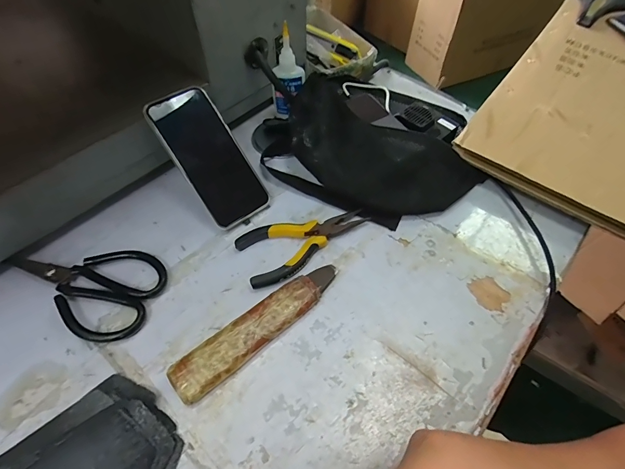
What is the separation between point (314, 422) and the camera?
320mm

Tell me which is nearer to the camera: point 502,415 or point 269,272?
point 269,272

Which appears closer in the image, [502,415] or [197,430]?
[197,430]

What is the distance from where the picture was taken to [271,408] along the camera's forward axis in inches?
12.82

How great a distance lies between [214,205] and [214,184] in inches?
0.98

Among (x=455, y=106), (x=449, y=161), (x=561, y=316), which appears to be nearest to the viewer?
(x=449, y=161)

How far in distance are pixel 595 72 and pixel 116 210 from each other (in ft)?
2.55

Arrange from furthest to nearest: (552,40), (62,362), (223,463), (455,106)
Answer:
(552,40)
(455,106)
(62,362)
(223,463)

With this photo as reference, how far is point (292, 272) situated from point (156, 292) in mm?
147

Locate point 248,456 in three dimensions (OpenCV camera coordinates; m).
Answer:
(-0.054, 0.187, 0.304)

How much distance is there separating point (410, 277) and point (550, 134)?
35.2 centimetres

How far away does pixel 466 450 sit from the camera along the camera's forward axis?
0.20 meters

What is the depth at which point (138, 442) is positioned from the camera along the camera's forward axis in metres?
0.29

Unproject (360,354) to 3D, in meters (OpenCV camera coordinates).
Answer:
(0.048, 0.118, 0.353)

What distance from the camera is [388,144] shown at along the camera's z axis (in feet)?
1.45

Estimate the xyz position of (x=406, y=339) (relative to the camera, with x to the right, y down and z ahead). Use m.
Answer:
(0.095, 0.106, 0.359)

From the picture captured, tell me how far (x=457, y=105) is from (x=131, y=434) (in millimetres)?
595

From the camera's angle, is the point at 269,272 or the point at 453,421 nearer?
the point at 453,421

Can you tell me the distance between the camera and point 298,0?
498mm

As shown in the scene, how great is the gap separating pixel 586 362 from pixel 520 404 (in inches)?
9.34

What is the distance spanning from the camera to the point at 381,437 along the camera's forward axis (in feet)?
1.02

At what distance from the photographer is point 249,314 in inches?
14.07

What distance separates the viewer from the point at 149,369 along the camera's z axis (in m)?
0.34
